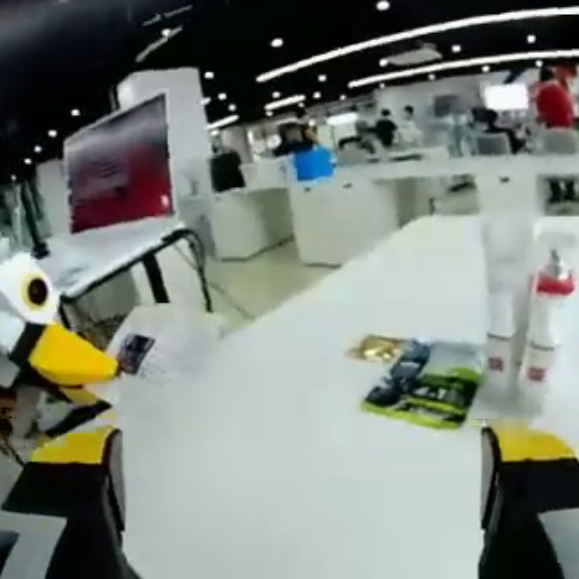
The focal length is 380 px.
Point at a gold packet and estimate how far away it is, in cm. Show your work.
Position in the image: (376, 347)
Opposite edges: (356, 346), (399, 352)
Span in pixels = √((399 - 356)² + (352 - 346)²) = 43 px
Real span ≈ 6.1 cm
Depth = focal length × real span / span in pixels = 380 × 6.1 / 43 = 53.9 cm
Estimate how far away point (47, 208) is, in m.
4.68
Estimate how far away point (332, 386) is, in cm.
44.4
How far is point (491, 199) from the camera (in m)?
2.11
